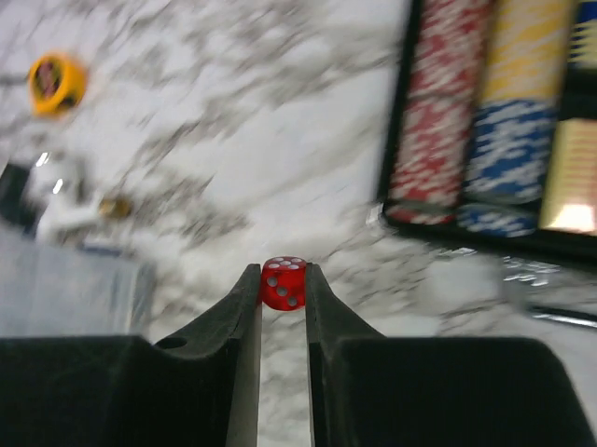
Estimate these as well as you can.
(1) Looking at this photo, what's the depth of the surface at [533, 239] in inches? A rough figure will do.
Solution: 8 inches
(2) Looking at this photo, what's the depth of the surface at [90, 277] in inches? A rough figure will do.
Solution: 12 inches
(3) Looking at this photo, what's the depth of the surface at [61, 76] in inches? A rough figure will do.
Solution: 14 inches
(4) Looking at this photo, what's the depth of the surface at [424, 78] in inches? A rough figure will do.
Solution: 9 inches
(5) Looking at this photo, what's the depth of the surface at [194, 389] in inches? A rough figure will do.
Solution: 2 inches
